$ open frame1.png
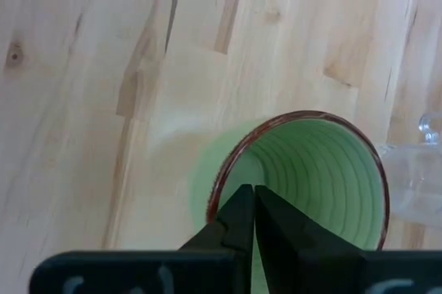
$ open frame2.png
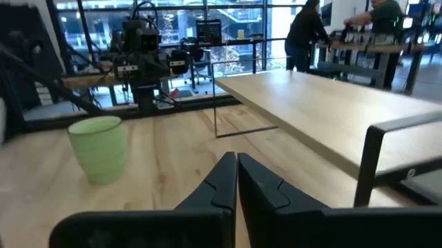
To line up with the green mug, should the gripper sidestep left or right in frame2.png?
Left.

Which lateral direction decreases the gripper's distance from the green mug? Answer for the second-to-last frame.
Right.

